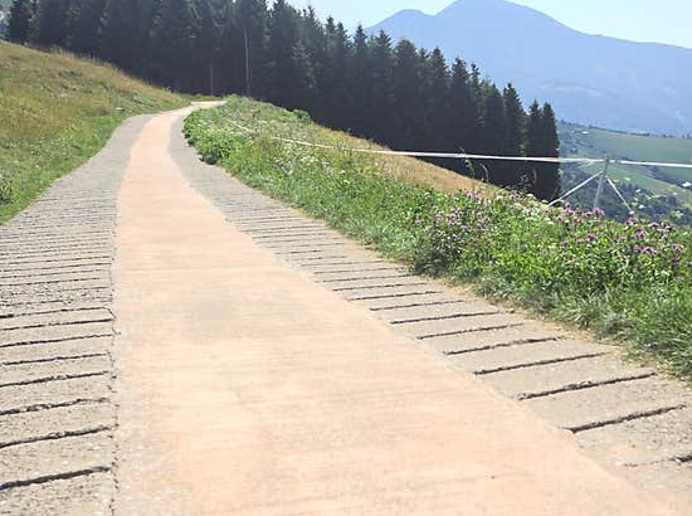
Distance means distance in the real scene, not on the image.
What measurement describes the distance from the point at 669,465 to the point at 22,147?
20.3 meters

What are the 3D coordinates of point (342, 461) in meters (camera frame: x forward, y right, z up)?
(3.45, -0.01, -0.86)

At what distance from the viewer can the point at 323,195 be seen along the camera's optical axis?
472 inches

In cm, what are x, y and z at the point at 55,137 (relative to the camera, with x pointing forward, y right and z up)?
(2495, -841, 348)

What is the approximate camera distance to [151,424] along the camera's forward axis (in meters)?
3.94

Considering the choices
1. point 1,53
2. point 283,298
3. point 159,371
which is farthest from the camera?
point 1,53

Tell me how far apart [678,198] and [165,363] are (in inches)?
171

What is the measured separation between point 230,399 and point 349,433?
2.62 feet

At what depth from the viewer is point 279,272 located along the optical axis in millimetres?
7548

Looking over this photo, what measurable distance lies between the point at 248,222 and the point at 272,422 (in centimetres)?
698

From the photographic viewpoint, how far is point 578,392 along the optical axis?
424 cm

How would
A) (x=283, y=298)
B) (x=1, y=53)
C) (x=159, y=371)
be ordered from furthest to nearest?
(x=1, y=53)
(x=283, y=298)
(x=159, y=371)

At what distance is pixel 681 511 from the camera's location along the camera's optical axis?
9.60ft

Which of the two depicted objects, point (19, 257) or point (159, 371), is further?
point (19, 257)

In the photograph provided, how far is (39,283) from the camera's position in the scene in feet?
24.0

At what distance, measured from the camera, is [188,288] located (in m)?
6.86

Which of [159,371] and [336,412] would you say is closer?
[336,412]

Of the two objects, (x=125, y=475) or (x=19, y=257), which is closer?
(x=125, y=475)

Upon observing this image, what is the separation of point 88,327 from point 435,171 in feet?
58.7

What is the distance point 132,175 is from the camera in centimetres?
1737

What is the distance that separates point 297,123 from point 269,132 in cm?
1159

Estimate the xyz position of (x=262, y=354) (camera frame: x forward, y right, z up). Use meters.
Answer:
(5.04, -0.50, -0.59)

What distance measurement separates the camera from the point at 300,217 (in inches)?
446
